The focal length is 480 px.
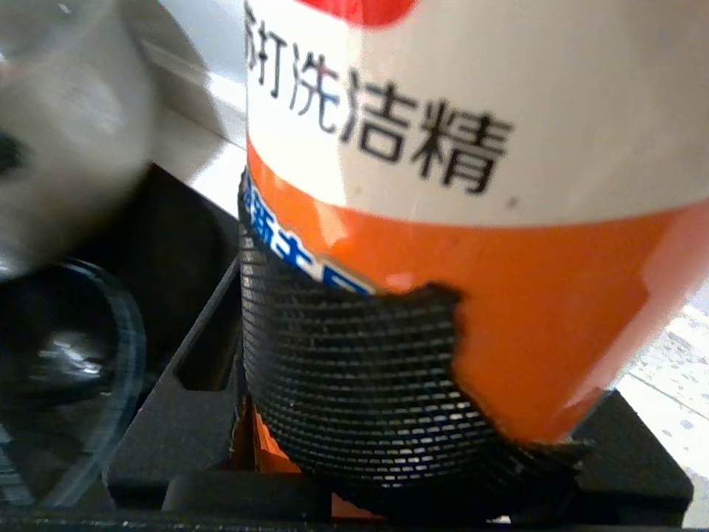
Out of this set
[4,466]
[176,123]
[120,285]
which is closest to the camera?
[4,466]

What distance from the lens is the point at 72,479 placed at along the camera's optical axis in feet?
0.749

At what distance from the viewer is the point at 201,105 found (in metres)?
0.406

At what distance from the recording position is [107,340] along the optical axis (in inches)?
11.28

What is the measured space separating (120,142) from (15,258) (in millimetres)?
100

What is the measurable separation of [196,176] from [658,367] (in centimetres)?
33.9

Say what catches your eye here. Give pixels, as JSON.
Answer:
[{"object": "blurred steel pot", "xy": [1, 148]}, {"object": "bottle", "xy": [517, 295]}, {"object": "glass lid", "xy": [96, 347]}]

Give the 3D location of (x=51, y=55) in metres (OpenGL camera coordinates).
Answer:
(-0.160, 0.112, -0.244)

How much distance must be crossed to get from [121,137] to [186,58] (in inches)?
4.70

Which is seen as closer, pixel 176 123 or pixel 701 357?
pixel 701 357

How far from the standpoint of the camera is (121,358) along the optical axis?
0.913 feet

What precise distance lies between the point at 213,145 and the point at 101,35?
14.4 cm

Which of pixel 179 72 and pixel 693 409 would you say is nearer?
pixel 693 409

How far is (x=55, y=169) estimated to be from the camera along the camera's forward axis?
0.903 feet

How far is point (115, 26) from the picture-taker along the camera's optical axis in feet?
0.934

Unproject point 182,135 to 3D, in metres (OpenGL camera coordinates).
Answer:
(-0.153, 0.116, -0.419)

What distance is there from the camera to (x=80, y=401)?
0.851ft

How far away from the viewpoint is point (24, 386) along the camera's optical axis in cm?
26.2
